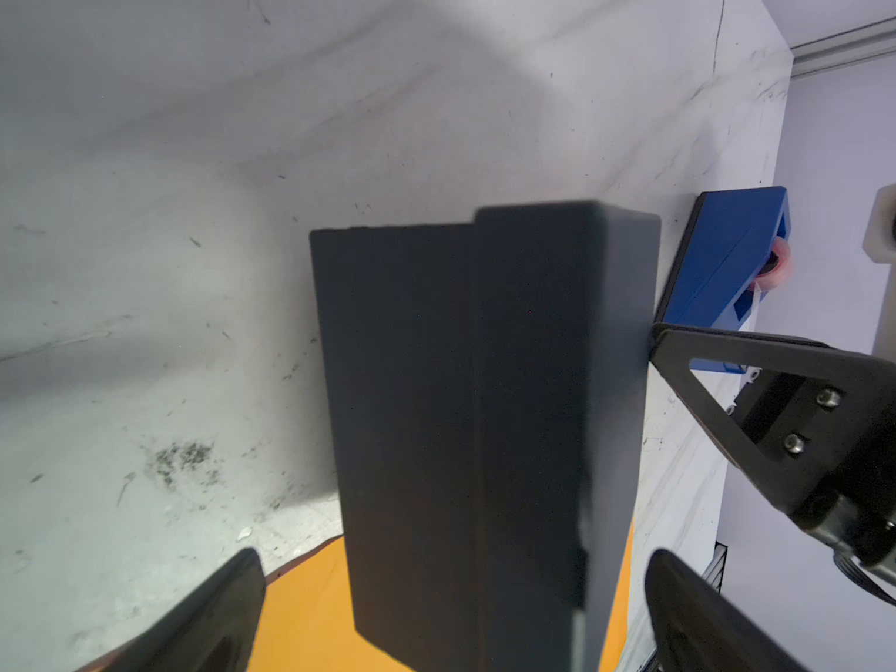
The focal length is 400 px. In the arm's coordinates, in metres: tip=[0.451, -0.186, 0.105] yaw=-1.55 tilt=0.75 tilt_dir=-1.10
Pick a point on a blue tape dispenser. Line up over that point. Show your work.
Blue tape dispenser: at (723, 269)
Going straight down, the gripper lands at: (353, 487)
Gap right in the image ≈ 0.338 m
Gap up in the image ≈ 0.072 m
Image right, in the arm's axes = (cos(yaw), sin(yaw)) = (cos(-1.55), sin(-1.55)) = (0.021, -1.000)
Image up, in the arm's axes = (-sin(yaw), cos(yaw)) = (1.000, 0.021)
Move = gap right × image right + gap up × image up = 0.338 × (0.021, -1.000) + 0.072 × (1.000, 0.021) = (0.079, -0.336) m
Goal = tip + move = (0.451, -0.186) + (0.079, -0.336) = (0.530, -0.522) m
Distance to move = √(0.079² + (-0.336)²) = 0.345 m
Lined up already (within 0.02 m)? 0.345 ≥ 0.02, so no
